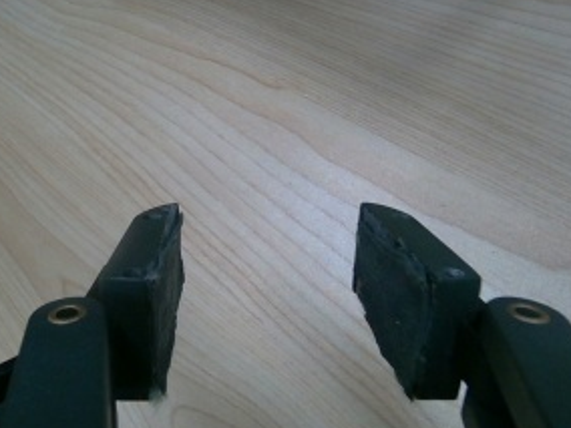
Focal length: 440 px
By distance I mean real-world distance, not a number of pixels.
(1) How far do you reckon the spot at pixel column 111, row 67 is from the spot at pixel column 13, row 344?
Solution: 14.9 centimeters
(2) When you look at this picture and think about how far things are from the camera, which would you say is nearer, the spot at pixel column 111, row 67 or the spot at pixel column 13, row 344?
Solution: the spot at pixel column 13, row 344
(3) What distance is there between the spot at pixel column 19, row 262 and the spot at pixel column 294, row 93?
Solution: 15.0 centimeters
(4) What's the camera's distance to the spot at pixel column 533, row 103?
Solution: 17.4 centimeters
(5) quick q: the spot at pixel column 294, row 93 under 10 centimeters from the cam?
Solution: nope
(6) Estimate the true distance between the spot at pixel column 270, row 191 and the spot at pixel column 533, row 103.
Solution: 10.3 centimeters
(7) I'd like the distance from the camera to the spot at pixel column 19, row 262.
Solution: 19.1 centimeters
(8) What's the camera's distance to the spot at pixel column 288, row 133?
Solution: 18.9 centimeters
